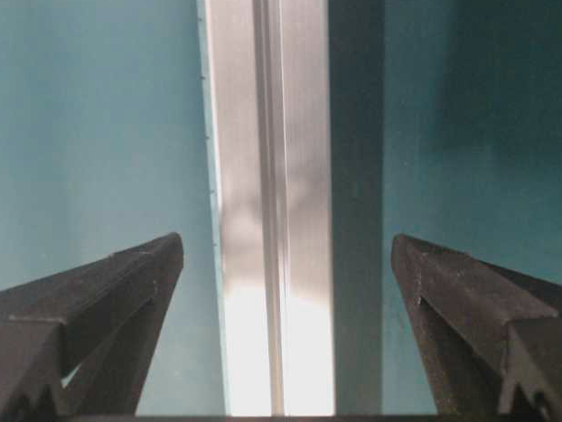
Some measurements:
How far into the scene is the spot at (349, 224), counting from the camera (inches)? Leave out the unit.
7.9
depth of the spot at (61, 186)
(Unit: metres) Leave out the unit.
0.200
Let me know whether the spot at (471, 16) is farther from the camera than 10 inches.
nope
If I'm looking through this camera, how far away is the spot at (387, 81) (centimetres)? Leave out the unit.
18.8
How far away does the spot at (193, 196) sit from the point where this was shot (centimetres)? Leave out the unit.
19.9
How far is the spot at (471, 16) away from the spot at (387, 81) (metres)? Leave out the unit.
0.032
